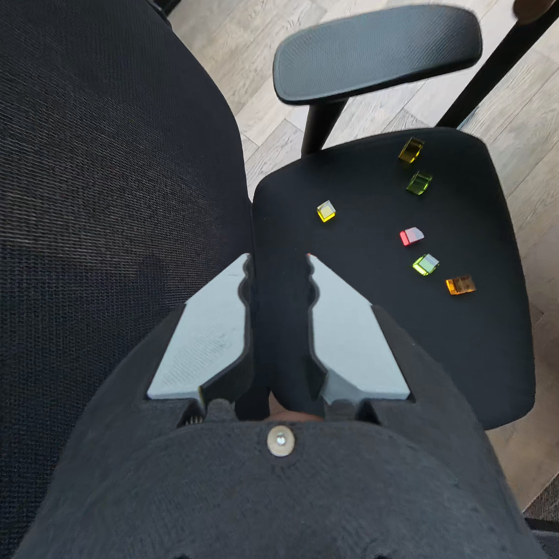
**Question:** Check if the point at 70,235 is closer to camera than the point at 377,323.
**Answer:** No

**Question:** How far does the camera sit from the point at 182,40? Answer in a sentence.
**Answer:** From where the picture was taken, the point at 182,40 is about 101.0 cm away.

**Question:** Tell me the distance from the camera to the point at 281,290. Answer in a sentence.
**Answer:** The camera's distance to the point at 281,290 comes out to 44.8 cm.

